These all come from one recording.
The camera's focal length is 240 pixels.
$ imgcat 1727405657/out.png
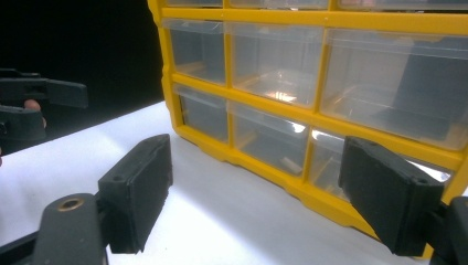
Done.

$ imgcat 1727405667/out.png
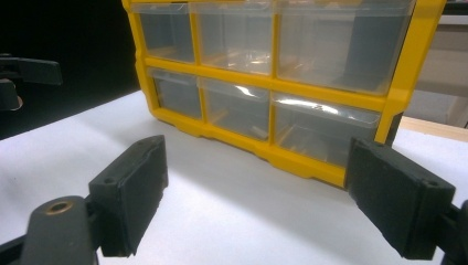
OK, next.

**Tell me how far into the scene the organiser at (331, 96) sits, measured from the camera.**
0.247 meters.

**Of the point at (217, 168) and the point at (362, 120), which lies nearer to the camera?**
The point at (362, 120).

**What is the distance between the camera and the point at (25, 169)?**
0.351 meters.

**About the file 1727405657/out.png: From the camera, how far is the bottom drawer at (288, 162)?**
0.304 meters.

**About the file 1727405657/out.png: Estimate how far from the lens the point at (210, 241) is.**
0.258 meters.

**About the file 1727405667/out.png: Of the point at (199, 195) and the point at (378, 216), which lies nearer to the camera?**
The point at (378, 216).

